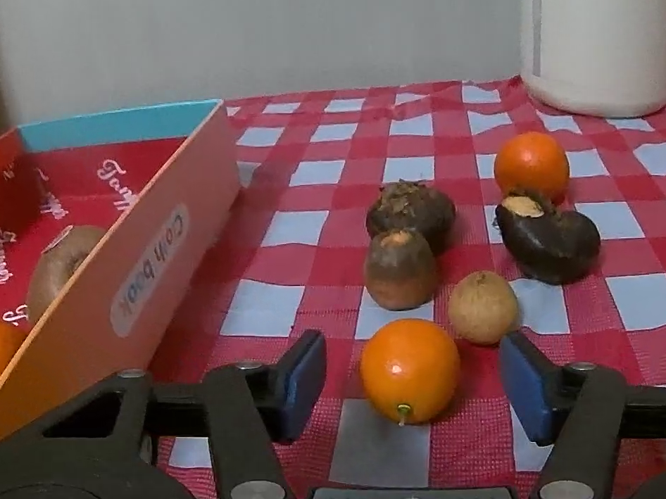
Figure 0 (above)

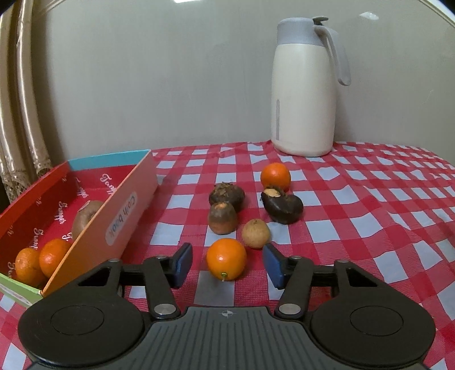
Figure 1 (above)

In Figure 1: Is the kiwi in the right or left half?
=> left
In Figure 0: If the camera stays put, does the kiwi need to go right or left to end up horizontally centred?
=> right
